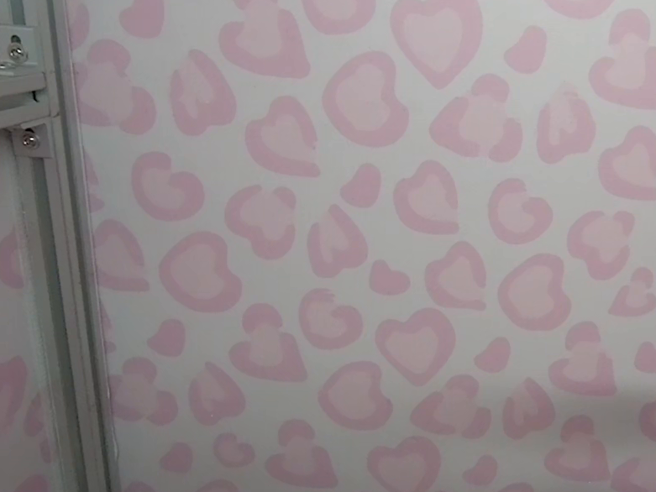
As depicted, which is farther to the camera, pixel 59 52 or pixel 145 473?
pixel 145 473

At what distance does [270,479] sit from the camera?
611 millimetres

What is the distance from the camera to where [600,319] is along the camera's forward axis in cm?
49.2

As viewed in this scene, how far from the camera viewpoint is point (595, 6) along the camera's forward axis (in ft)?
1.341

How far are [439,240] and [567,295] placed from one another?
0.130 meters

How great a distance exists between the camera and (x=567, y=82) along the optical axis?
43.2 centimetres

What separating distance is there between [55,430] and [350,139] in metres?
0.354

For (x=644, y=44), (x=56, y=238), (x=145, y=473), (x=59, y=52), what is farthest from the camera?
(x=145, y=473)

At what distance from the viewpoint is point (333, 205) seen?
503 millimetres

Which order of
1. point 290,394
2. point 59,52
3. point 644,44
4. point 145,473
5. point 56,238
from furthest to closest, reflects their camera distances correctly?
1. point 145,473
2. point 290,394
3. point 56,238
4. point 59,52
5. point 644,44

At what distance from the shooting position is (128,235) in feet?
1.787

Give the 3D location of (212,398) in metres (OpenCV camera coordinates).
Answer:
(-0.099, 0.133, 0.589)

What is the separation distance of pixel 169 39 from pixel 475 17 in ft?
0.792

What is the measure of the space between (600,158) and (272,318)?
0.325 metres

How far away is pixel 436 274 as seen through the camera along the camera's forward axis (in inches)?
19.95

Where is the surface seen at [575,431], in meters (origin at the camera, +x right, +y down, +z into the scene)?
(0.249, 0.176, 0.533)

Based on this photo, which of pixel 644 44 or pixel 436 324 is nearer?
pixel 644 44

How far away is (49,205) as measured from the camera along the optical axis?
51.0 centimetres

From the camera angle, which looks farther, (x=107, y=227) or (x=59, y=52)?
(x=107, y=227)

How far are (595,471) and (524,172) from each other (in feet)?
1.014

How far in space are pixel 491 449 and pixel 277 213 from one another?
303 millimetres

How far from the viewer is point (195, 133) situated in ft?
1.651

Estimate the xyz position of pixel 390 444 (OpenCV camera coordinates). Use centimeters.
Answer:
(6.7, 18.4, 57.3)
